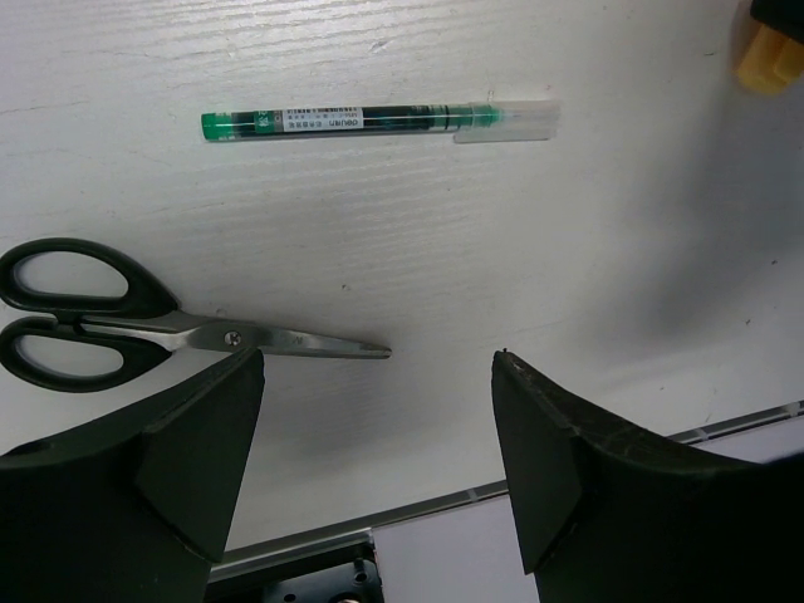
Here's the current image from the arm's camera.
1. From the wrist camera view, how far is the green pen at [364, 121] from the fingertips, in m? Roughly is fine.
0.09 m
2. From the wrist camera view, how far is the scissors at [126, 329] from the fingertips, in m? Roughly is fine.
0.11 m
